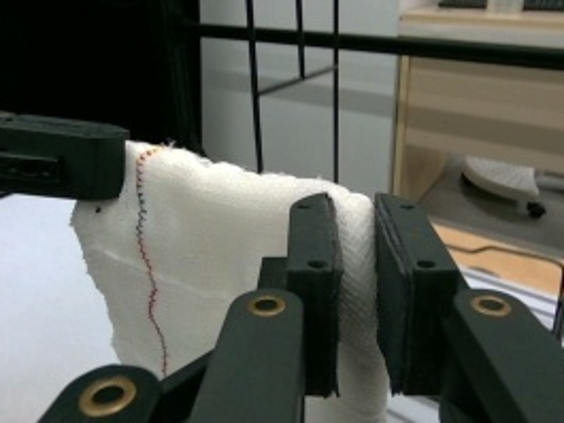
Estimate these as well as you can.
Q1. Estimate how far the cloth @ [205, 245] lies from point [169, 100] in the physical scene. Use cm.
A1. 158.7 centimetres

Q2. is the camera less than 23 centimetres away from point [60, 322]
A2. no

Q3. The cloth @ [205, 245] or point [350, 177]: which one is farther away from the camera?
A3. point [350, 177]

Q4. Point [269, 79] vs point [224, 194]: is the first one farther from the camera?
A4. yes

Q5. Depth estimate for point [169, 100], please. Use cm.
A5. 163.0 centimetres

Q6. What is the depth value of point [405, 332] (cm)?
A6. 7.7 centimetres

